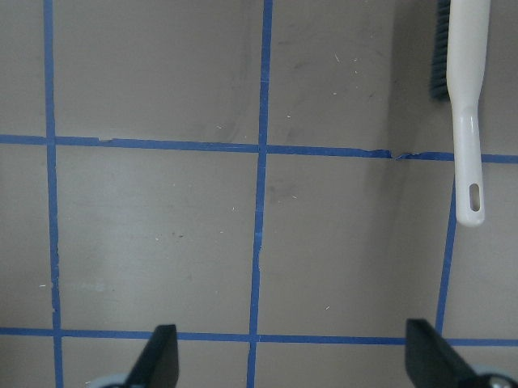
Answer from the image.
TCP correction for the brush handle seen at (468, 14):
7.6 inches right; 8.5 inches up
